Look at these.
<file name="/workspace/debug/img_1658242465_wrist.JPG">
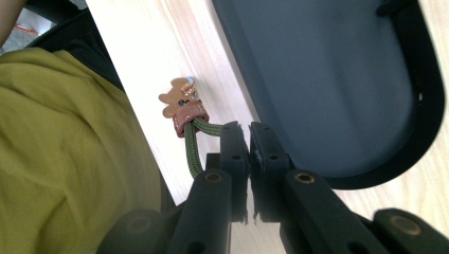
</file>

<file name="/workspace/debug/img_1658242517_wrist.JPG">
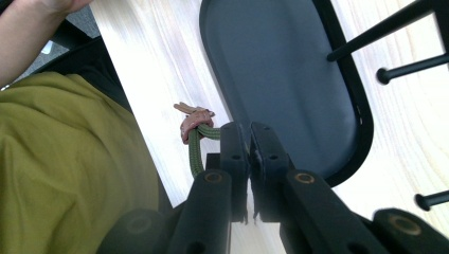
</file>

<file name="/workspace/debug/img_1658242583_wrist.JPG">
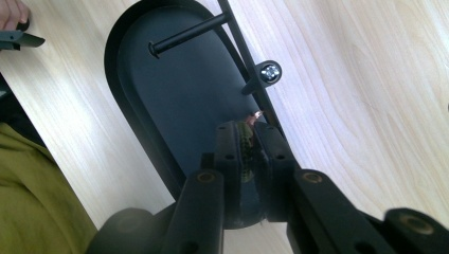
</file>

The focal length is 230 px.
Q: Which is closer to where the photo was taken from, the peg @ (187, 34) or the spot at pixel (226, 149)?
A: spot at pixel (226, 149)
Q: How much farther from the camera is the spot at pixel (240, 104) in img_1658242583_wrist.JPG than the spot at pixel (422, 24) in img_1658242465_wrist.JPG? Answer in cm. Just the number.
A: 10.6
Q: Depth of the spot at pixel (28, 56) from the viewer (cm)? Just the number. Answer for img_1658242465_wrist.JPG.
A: 32.6
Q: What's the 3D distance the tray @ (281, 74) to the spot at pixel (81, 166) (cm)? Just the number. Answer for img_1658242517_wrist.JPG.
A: 32.0
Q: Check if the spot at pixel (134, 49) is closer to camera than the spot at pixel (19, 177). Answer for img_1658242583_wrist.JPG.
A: yes
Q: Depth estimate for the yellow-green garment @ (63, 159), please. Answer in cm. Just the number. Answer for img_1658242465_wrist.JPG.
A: 28.9
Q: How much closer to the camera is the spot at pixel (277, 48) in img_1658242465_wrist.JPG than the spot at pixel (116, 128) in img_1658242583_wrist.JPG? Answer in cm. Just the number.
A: 7.2
